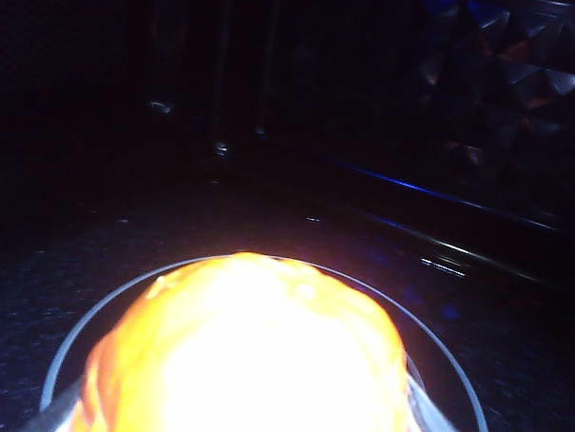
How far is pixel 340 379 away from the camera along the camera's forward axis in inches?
3.11

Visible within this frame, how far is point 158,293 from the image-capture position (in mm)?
96

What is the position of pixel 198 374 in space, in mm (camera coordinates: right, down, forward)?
(-16, 28, 77)

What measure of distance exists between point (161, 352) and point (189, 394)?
0.037 ft

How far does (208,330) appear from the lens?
0.272 ft

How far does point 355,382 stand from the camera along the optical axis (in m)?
0.080

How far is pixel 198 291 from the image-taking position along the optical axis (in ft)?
0.300

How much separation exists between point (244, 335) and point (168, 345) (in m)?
0.015

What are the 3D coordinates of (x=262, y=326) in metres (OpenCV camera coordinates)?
(-0.005, 0.021, 0.083)

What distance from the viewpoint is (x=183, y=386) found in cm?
7.5

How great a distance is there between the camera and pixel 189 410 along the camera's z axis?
2.85 inches

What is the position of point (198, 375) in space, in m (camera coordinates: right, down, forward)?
(-0.016, 0.028, 0.077)

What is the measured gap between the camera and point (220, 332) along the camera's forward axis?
0.083 meters

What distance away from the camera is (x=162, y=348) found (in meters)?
0.082

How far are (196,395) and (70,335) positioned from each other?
0.131 meters

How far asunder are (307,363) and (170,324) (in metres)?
0.029

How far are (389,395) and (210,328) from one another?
36 mm
